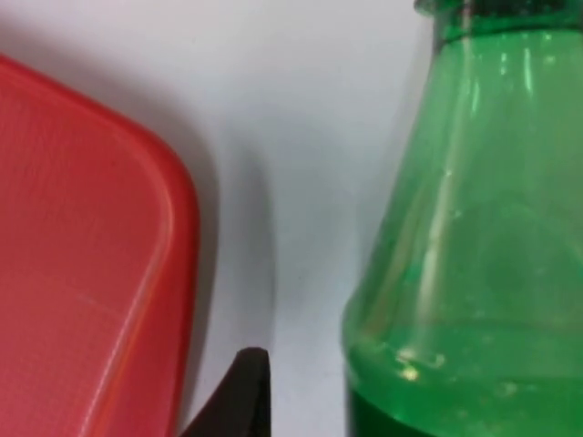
the spot at pixel (171, 25) depth (from camera) (inches): 5.8
the spot at pixel (262, 20) depth (from camera) (inches): 5.6
the spot at pixel (579, 176) depth (from camera) (inches): 5.1
the spot at pixel (327, 91) depth (from camera) (inches): 5.5
the spot at pixel (375, 229) depth (from camera) (inches): 5.6
the spot at pixel (129, 247) depth (from camera) (inches): 5.9
camera depth of the spot at pixel (184, 209) (inches): 5.3
